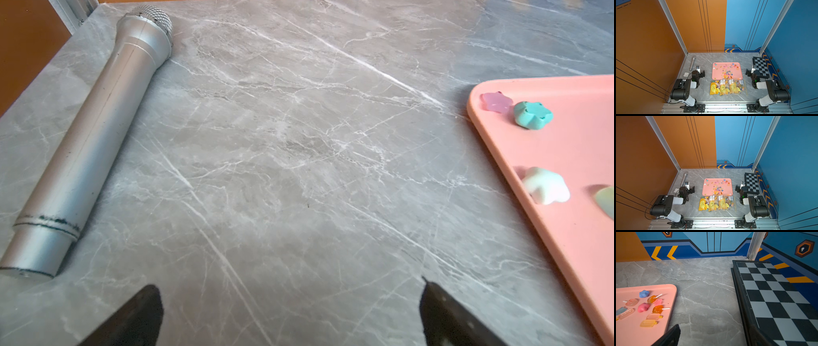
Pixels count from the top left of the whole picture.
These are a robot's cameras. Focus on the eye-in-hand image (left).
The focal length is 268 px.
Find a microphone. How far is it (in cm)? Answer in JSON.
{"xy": [92, 143], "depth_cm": 17.9}
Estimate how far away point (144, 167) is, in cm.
19.8
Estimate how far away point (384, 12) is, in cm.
33.5
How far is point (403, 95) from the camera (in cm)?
24.0
